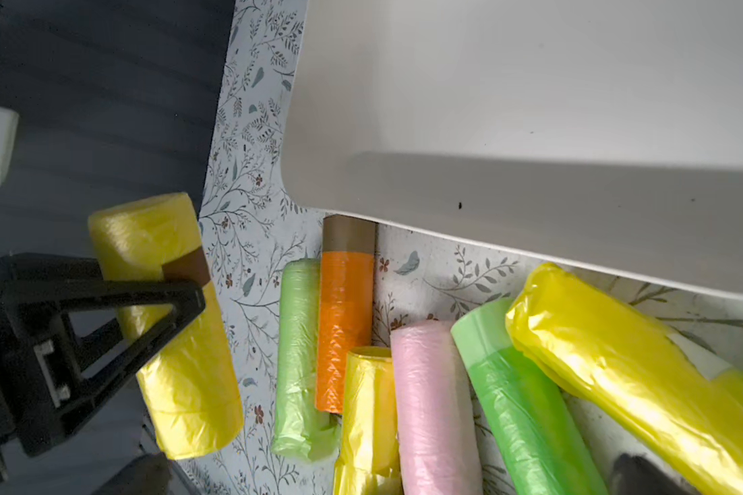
Question: Is my hand over to the left of the pale pink roll? (Y/N)
Answer: Y

Question: If we drive the gripper forward 4 inches, do the fingertips stop short of the point where they'd be even with the pale pink roll? (Y/N)
Answer: Y

